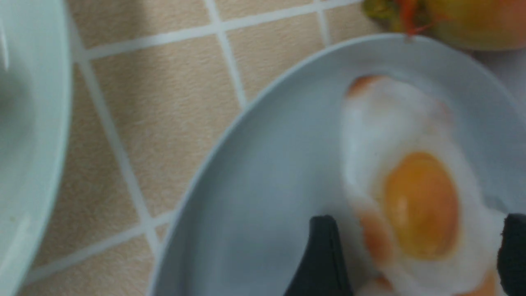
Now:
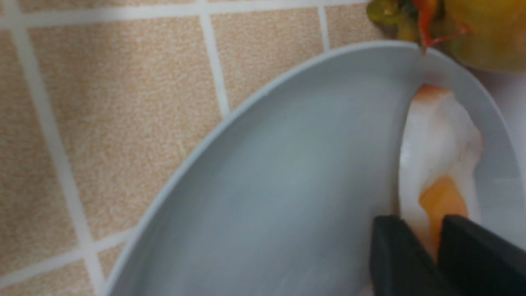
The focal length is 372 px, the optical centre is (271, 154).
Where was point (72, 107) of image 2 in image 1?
[126, 115]
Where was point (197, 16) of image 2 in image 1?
[214, 34]
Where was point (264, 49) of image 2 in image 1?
[272, 53]
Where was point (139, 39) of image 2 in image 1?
[170, 58]
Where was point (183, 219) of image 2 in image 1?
[218, 197]
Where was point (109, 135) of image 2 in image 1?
[155, 135]
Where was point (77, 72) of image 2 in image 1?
[127, 88]
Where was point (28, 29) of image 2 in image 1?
[90, 60]
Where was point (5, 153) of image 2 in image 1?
[81, 154]
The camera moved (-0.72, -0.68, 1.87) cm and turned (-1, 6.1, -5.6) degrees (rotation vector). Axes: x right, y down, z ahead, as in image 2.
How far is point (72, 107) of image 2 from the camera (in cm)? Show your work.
In image 1: (126, 115)
Lens distortion: small
Corrected for the turn = (126, 115) rotated by (1, -6.1, 5.6) degrees = (83, 90)
Parallax in y = 90 - 107 = -17 px
Pixels from centre = 90 - 154 = -64 px
Depth = (focal length × move down - pixels from centre × move ahead) / parallax = (372 × (-0.68) - (-64) × 1.87) / (-17) = (-252.96 - (-119.68)) / (-17) = -133.28 / (-17) = 7.8 cm
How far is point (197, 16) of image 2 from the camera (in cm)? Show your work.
In image 1: (214, 34)
Lens distortion: small
Corrected for the turn = (214, 34) rotated by (1, -6.1, 5.6) degrees = (185, 17)
Parallax in x = 185 - 197 = -12 px
Pixels from centre = 185 - 271 = -86 px
Depth = (focal length × move right - pixels from centre × move ahead) / parallax = (372 × (-0.72) - (-86) × 1.87) / (-12) = (-267.84 - (-160.82)) / (-12) = -107.02 / (-12) = 8.9 cm
